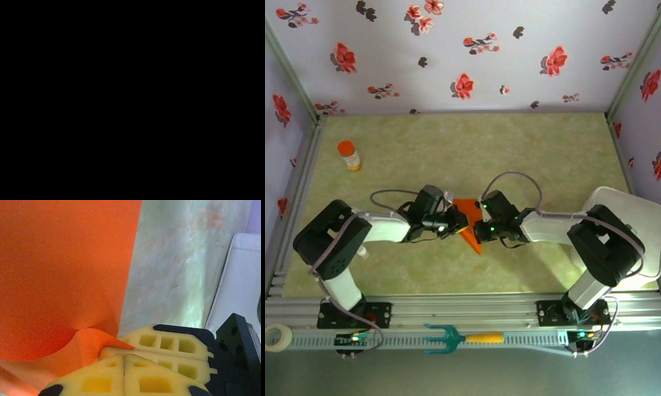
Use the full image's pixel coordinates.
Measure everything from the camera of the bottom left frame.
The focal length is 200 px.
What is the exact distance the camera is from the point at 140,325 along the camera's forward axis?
0.562 ft

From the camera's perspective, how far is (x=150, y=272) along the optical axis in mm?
163

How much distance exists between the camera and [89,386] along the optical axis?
0.240ft

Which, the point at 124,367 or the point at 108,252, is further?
the point at 108,252

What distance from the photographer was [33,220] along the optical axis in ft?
0.25

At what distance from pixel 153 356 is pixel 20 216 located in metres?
0.10

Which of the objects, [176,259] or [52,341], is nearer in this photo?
[52,341]

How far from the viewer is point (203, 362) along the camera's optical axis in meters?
0.11

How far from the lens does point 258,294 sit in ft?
1.16

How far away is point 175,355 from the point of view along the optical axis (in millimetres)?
119

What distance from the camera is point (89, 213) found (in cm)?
9.7

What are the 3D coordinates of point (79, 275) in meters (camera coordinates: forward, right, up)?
(0.102, -0.026, 0.012)

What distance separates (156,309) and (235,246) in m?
0.29

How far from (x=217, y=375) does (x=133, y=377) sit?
0.196 ft

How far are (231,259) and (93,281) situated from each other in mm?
358

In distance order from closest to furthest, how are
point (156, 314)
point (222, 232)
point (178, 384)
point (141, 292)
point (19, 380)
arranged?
point (178, 384)
point (19, 380)
point (141, 292)
point (156, 314)
point (222, 232)

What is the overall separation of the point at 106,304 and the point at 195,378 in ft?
0.21

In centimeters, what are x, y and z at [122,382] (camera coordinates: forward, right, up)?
(6.7, -0.3, -2.8)

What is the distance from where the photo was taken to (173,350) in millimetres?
121

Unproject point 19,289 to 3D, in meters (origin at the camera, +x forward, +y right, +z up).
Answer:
(0.078, -0.045, 0.003)

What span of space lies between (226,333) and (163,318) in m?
0.07

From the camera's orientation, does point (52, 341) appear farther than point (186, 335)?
No

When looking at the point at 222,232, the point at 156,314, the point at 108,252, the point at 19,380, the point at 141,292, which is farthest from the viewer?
the point at 222,232
